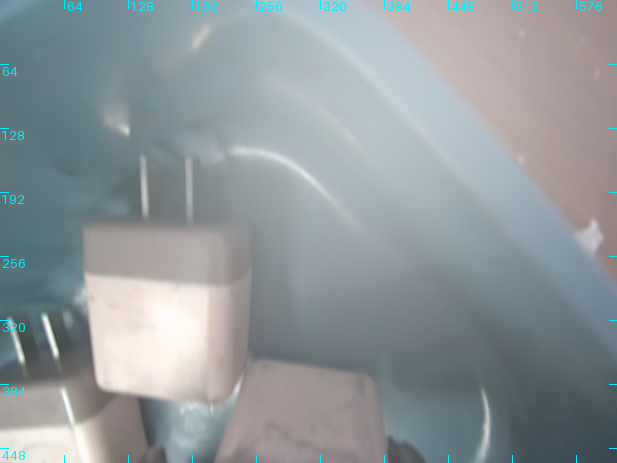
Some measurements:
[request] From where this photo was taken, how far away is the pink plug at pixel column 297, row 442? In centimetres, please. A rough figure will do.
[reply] 8
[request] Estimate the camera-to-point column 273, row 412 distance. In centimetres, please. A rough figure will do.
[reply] 8
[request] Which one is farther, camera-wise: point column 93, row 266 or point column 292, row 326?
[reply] point column 292, row 326
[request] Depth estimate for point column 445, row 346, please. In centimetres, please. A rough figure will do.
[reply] 11
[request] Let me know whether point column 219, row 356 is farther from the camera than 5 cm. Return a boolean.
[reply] True
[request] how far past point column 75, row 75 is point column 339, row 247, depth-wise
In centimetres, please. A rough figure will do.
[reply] 5
